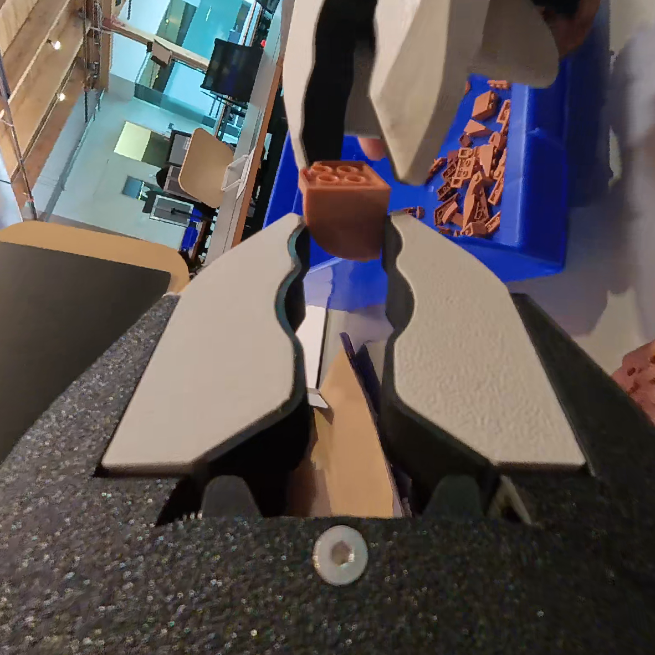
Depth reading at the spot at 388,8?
Roughly 9.6 cm

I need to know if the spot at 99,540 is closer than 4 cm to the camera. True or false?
False

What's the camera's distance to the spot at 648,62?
Roughly 19.9 cm

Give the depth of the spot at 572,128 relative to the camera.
Roughly 23.6 cm

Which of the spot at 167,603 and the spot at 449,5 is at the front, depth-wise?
The spot at 167,603

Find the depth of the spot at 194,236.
Roughly 450.2 cm

